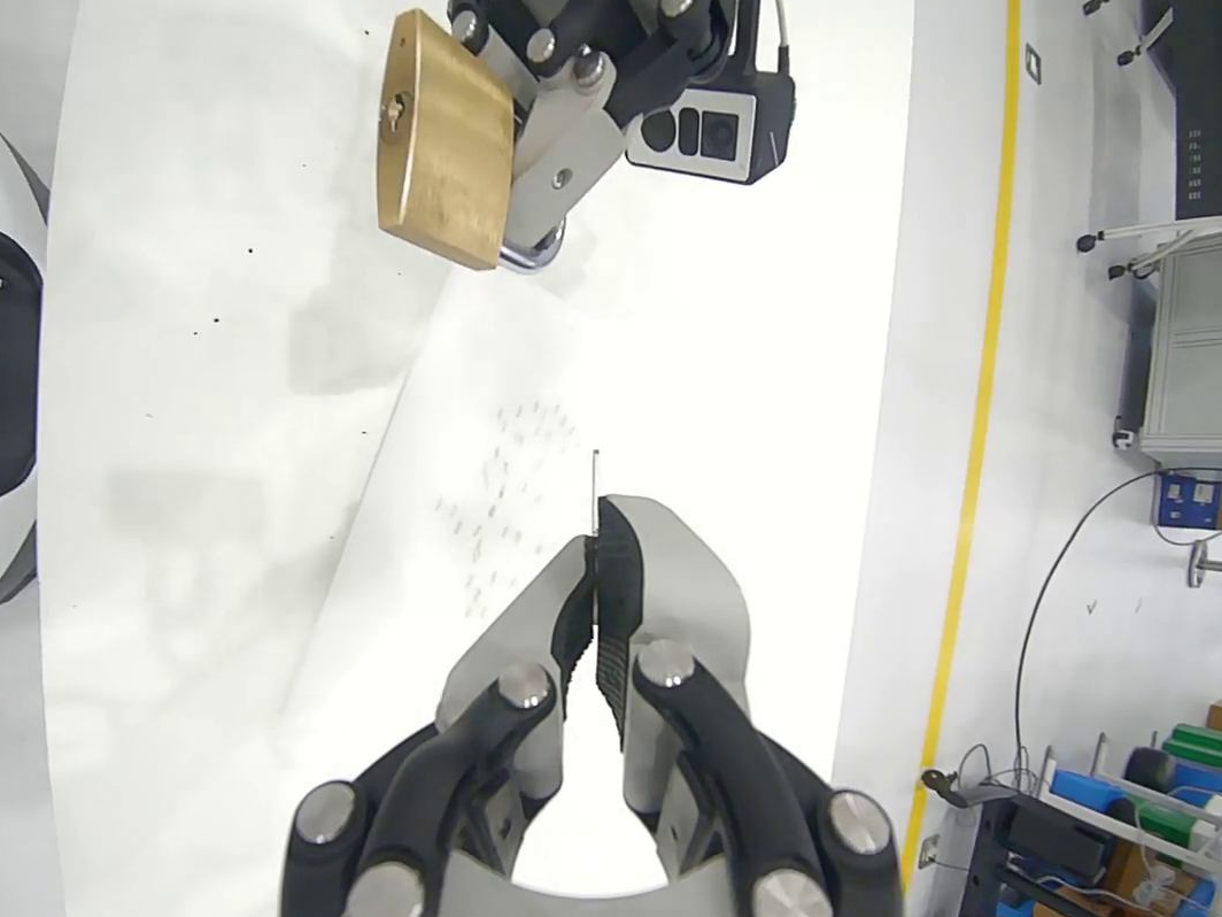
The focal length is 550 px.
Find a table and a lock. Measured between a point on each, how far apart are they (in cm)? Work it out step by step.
Table: at (744, 413), depth ~ 42.9 cm
Lock: at (442, 144), depth ~ 11.2 cm
Offset in the image plane ~ 16.3 cm
Depth offset = 42.9 - 11.2 = 31.7 cm
Distance = sqrt(offset in the image plane**2 + depth offset**2) = sqrt(16.3**2 + 31.7**2) = 35.6 cm
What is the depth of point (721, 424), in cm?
42.0
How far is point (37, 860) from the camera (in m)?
0.86
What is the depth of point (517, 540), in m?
0.36
